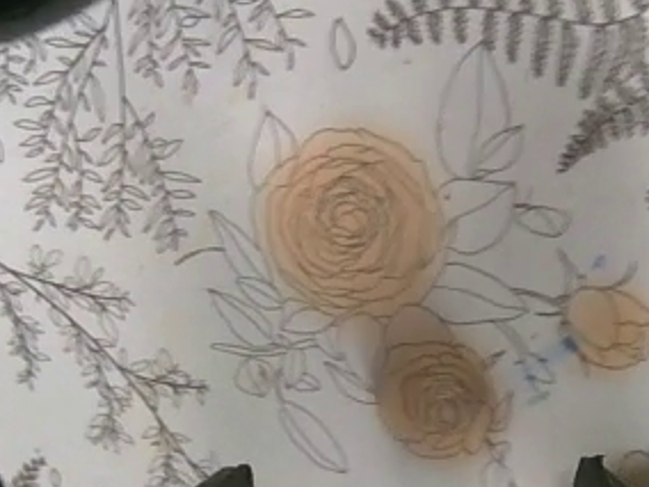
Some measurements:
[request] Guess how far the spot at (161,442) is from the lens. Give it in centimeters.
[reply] 21.3 cm
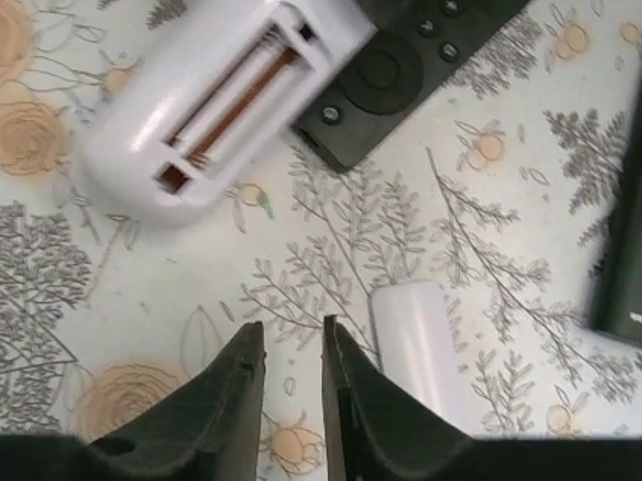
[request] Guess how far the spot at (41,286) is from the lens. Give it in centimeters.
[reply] 19.9 cm
